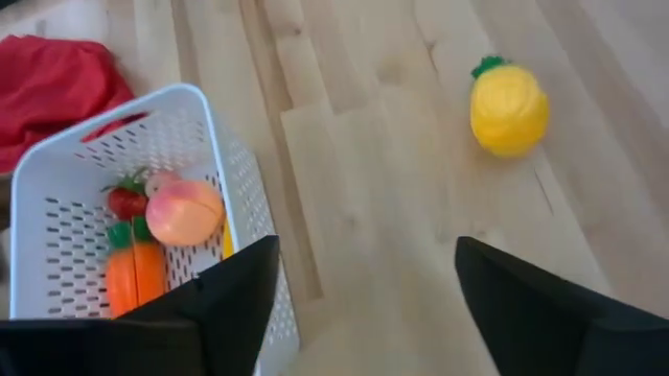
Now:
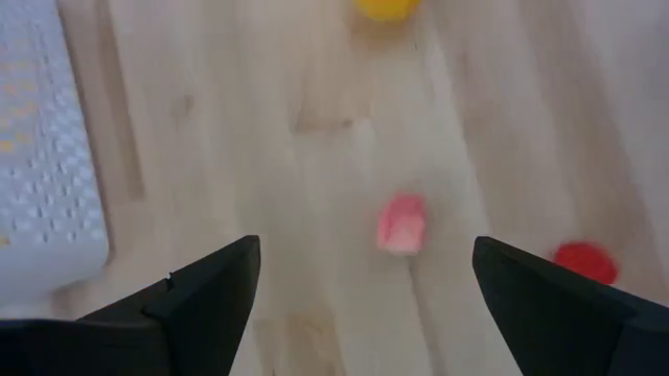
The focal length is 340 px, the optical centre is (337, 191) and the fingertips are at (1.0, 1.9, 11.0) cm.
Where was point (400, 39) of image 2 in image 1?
[517, 167]
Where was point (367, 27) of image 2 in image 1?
[488, 158]
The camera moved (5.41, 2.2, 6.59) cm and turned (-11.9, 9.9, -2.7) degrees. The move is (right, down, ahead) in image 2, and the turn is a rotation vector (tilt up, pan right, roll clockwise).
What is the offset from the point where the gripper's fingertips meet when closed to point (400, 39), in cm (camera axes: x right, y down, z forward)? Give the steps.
Same point in image 1: (517, 167)
Lens distortion: small
Without the rotation = (517, 167) rotated by (11.9, -9.9, 2.7) degrees = (454, 105)
Shift in y = 105 - 39 = 66 px
Pixels from centre = 105 - 191 = -86 px
Depth = (focal length × move down - pixels from centre × move ahead) / shift = (340 × 2.2 - (-86) × 6.59) / 66 = (748 - (-566.74)) / 66 = 1314.74 / 66 = 19.9 cm
Right of the camera = (x - centre x) × depth / focal length = (400 - 337) × 19.9 / 340 = 3.7 cm
Down from the camera = (y - centre y) × depth / focal length = (39 - 191) × 19.9 / 340 = -8.9 cm
From the fingertips = (right, down, depth) - fingertips = (3.7, -8.9, 19.9) - (1.0, 1.9, 11.0) = (2.7, -10.8, 8.9) cm
Would closing now pinch that exact spot? no
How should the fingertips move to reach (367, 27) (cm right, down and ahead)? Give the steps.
Same point in image 1: (488, 158)
Lens distortion: small
Without the rotation = (488, 158) rotated by (11.9, -9.9, 2.7) degrees = (429, 94)
Shift in y = 94 - 27 = 67 px
Pixels from centre = 94 - 191 = -97 px
Depth = (focal length × move down - pixels from centre × move ahead) / shift = (340 × 2.2 - (-97) × 6.59) / 67 = (748 - (-639.23)) / 67 = 1387.23 / 67 = 20.7 cm
Right of the camera = (x - centre x) × depth / focal length = (367 - 337) × 20.7 / 340 = 1.8 cm
Down from the camera = (y - centre y) × depth / focal length = (27 - 191) × 20.7 / 340 = -10.0 cm
From the fingertips = (right, down, depth) - fingertips = (1.8, -10.0, 20.7) - (1.0, 1.9, 11.0) = (0.8, -11.9, 9.7) cm
Would closing now pinch that exact spot? no
